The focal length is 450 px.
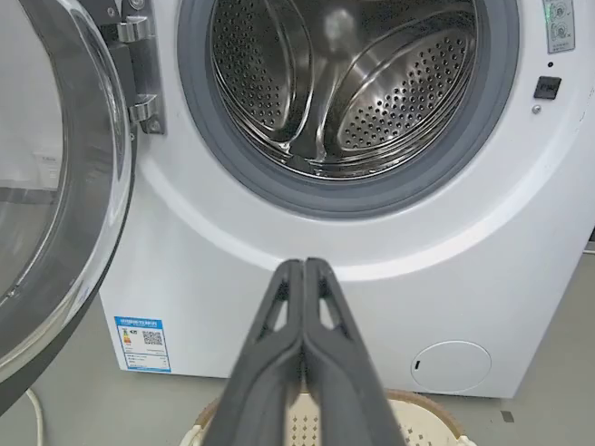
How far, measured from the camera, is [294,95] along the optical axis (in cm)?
83.6

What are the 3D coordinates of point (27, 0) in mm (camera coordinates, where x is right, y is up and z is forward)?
(-162, 134, 274)

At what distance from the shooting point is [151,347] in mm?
645

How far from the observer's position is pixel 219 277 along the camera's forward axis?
0.57 m

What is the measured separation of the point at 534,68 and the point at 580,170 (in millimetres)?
121

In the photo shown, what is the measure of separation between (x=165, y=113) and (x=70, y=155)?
17.1 cm

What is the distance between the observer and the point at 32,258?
32.9 cm

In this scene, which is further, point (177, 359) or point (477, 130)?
point (177, 359)

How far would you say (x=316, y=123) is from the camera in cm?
86.0

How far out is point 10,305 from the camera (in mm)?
310

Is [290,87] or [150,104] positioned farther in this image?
[290,87]

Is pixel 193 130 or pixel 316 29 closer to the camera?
pixel 193 130

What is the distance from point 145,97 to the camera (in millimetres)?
475

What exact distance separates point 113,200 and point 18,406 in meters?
0.51

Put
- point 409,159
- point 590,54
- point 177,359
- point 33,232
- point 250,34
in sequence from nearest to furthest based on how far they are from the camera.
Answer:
point 33,232, point 590,54, point 409,159, point 177,359, point 250,34

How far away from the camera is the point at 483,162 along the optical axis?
48.6 centimetres

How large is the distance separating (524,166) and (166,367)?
0.56 metres

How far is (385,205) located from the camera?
1.709ft

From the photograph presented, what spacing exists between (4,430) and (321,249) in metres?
0.52

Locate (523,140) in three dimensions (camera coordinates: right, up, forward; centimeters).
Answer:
(24.2, 8.9, 46.9)

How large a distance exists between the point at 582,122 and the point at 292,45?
51.0 centimetres

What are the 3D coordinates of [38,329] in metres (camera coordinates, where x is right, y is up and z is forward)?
(-0.173, -0.071, 0.296)

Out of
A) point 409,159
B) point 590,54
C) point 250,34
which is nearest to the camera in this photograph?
point 590,54
